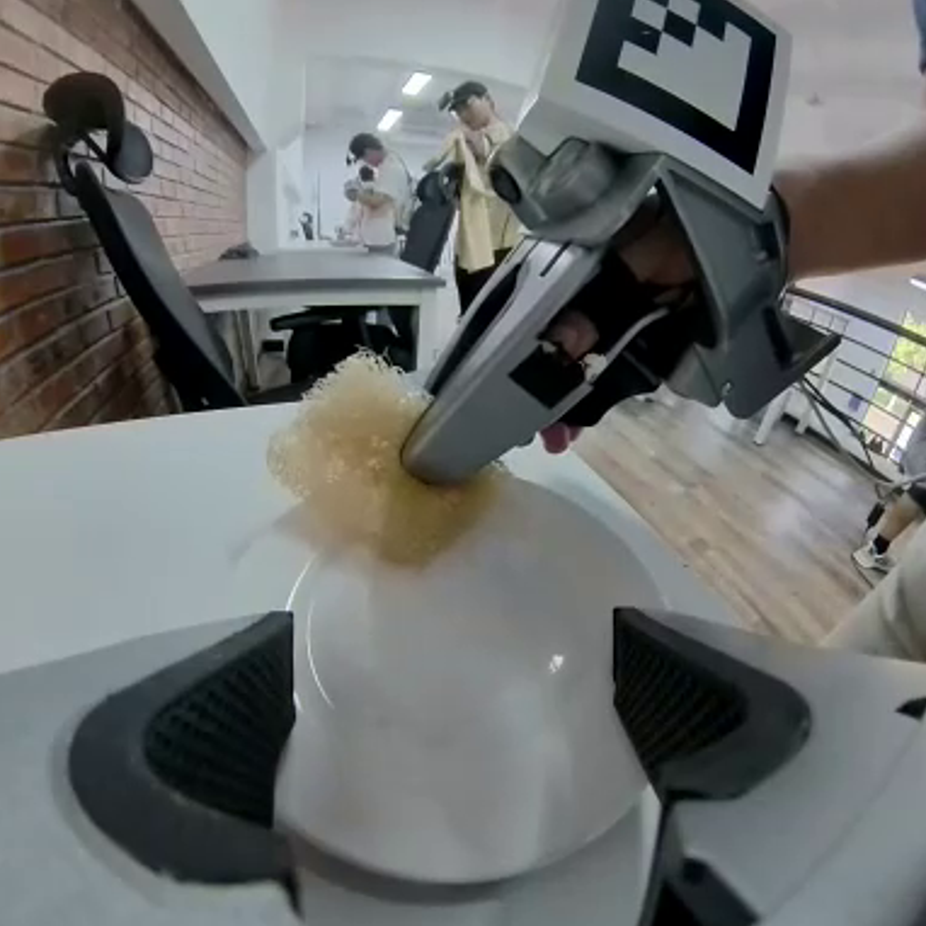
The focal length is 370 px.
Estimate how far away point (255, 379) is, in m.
2.014
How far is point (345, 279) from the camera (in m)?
0.894
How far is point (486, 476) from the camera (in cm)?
15.8
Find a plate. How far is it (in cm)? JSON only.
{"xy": [447, 718], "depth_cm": 9.0}
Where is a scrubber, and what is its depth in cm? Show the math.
Pixel: (364, 464)
Opposite edges: (305, 397), (449, 545)
Span in pixels = sqrt((449 - 305)^2 + (545 - 397)^2) = 206 px
Physical span ≈ 8.6 cm
Distance from the camera = focal length * physical span / span in pixels = 370 * 8.6 / 206 = 15.4 cm
